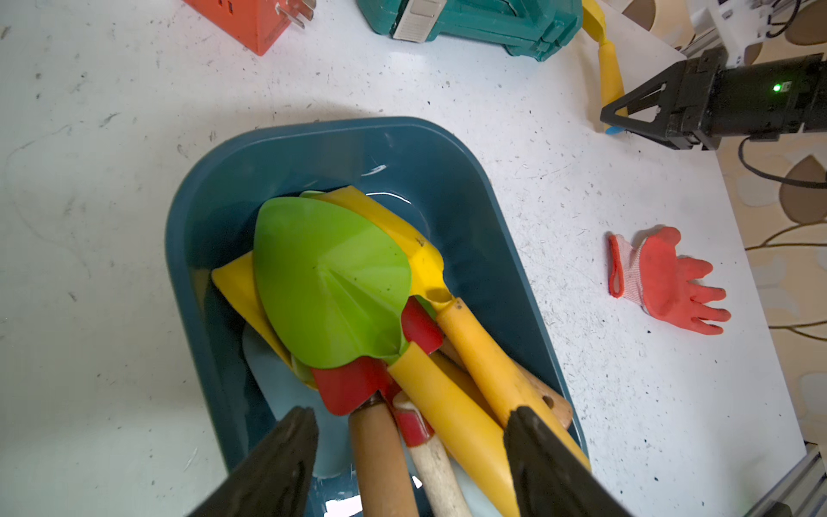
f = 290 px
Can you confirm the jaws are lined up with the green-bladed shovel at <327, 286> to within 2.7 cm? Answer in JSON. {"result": false}
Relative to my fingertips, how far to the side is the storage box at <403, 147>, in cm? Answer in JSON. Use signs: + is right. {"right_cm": -0.6}
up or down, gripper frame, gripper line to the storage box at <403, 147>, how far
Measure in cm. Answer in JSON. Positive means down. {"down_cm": -6.3}
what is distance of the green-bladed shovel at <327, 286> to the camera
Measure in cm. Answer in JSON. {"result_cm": 13.1}
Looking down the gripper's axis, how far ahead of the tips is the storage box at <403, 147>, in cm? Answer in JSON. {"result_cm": 13.9}
